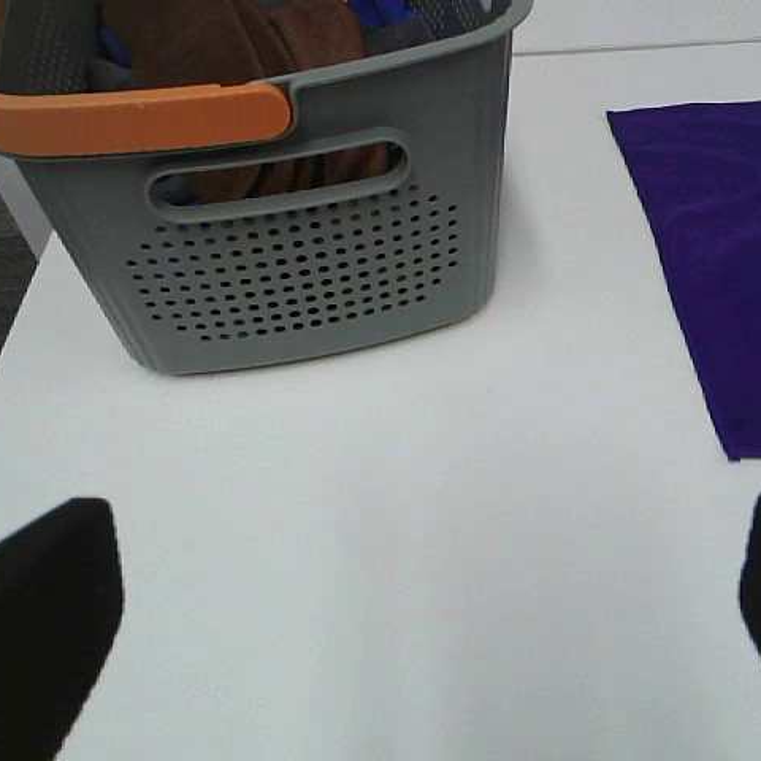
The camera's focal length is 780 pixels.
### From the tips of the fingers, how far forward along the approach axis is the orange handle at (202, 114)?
21.5 centimetres

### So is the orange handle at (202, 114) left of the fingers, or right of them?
Left

